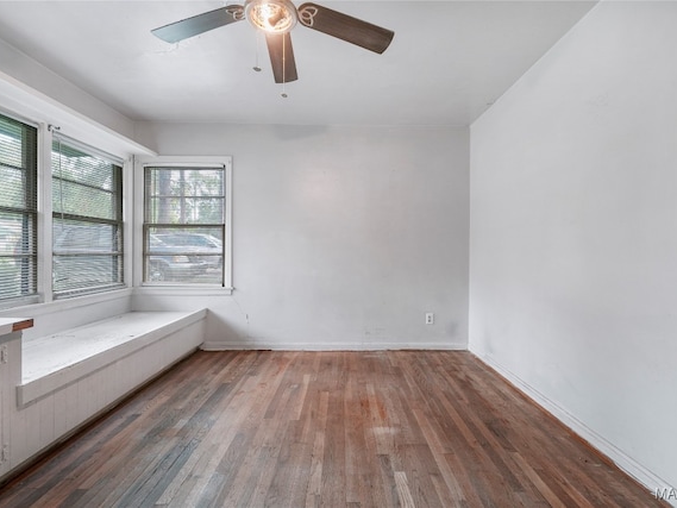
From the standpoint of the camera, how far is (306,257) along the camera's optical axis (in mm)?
3572

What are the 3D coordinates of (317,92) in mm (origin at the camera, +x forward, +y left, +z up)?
(2777, 187, 1480)

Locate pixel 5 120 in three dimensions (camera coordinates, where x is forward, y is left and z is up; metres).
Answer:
(2.33, 2.44, 0.98)

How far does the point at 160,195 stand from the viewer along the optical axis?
3.61m

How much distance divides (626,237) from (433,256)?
2027 millimetres

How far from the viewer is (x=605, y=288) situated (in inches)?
66.0

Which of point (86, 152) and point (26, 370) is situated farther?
point (86, 152)

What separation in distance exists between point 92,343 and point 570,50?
3992 millimetres

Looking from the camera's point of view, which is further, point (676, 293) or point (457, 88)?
point (457, 88)

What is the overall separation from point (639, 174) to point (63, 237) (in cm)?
423

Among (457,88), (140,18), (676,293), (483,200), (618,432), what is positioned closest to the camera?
(676,293)

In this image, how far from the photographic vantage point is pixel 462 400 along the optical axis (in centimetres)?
237

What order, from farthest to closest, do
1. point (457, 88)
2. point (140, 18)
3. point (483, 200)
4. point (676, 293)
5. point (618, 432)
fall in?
point (483, 200), point (457, 88), point (140, 18), point (618, 432), point (676, 293)

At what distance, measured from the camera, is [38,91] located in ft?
7.86

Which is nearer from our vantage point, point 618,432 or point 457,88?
point 618,432

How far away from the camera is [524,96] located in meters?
2.46

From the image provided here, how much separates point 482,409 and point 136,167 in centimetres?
425

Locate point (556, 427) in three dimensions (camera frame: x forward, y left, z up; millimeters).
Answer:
(1977, -1475, -1174)

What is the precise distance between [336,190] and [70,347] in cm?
269

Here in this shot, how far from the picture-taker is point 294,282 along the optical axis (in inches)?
141

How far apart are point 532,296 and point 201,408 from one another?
8.83 feet

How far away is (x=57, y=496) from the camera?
4.93 feet

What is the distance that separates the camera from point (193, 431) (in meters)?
2.00
